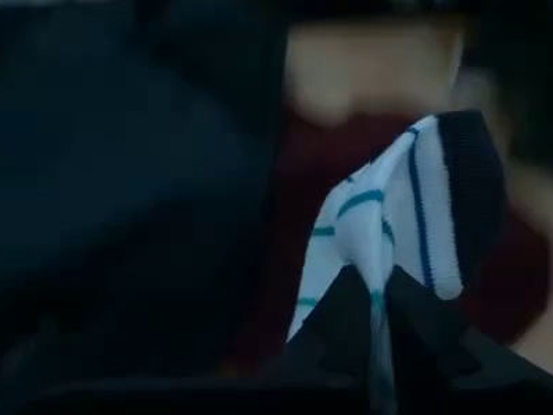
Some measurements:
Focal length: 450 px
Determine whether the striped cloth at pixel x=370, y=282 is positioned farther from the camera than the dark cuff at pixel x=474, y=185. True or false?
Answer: False.
